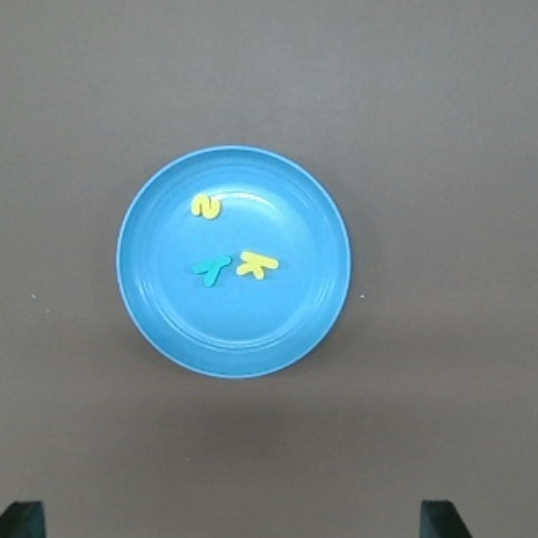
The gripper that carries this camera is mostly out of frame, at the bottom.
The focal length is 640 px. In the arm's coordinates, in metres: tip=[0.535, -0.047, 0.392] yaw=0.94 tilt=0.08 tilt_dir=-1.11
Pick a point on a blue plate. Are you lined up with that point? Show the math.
Blue plate: pixel (231, 244)
Spot straight below the gripper: (280, 275)
Error right in the image ≈ -0.042 m
Error up in the image ≈ 0.027 m
Image right, in the arm's axes = (cos(yaw), sin(yaw)) = (cos(0.94), sin(0.94)) = (0.590, 0.808)
Image up, in the arm's axes = (-sin(yaw), cos(yaw)) = (-0.808, 0.590)
Move = error right × image right + error up × image up = -0.042 × (0.590, 0.808) + 0.027 × (-0.808, 0.590) = (-0.047, -0.018) m
New position = tip + move = (0.535, -0.047) + (-0.047, -0.018) = (0.488, -0.065) m
Distance to move = √((-0.047)² + (-0.018)²) = 0.050 m
Lined up (within 0.02 m)? 0.050 ≥ 0.02, so no
